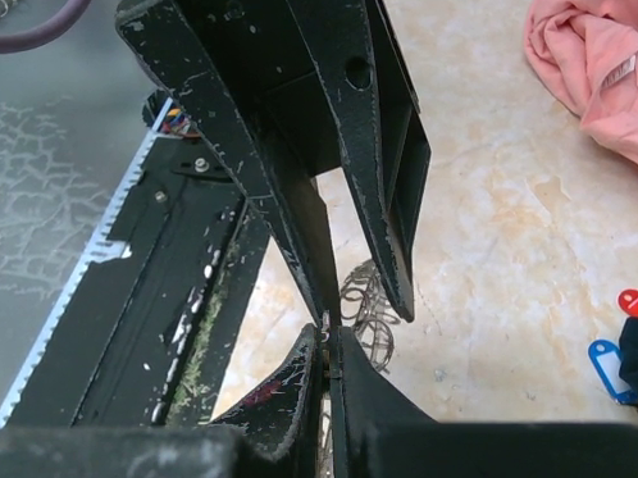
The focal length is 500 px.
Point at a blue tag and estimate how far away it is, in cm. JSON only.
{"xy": [605, 355], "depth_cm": 37.3}
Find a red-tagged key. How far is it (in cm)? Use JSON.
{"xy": [633, 303], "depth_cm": 39.3}
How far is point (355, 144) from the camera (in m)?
0.155
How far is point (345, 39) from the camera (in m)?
0.143
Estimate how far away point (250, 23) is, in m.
0.157
